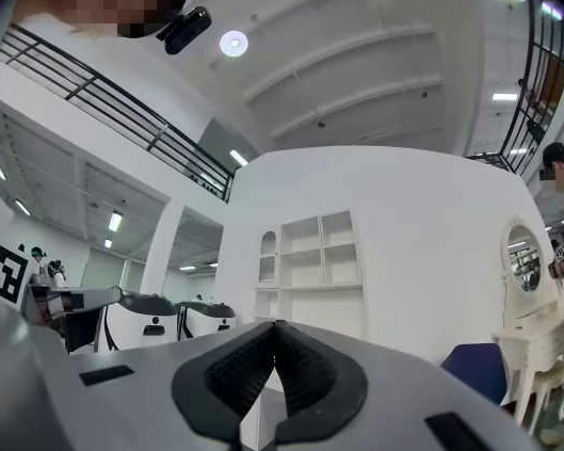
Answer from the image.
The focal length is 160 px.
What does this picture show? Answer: It shows a wide-angle view past a dark gripper into a large white room with furniture against the far wall.
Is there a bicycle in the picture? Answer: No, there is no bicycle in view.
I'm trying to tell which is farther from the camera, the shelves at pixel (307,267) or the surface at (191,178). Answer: surface at (191,178)
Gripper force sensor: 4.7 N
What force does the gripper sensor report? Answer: 4.7 N
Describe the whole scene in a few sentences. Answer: The view looks up from a low angle into a bright, mostly white indoor space with a high ceiling and black railings on an upper level. A white shelf unit stands against the far wall, with a white vanity table and oval mirror to the right. Dark gripper jaws stick up at the bottom, and some people and equipment are partly visible at the sides.
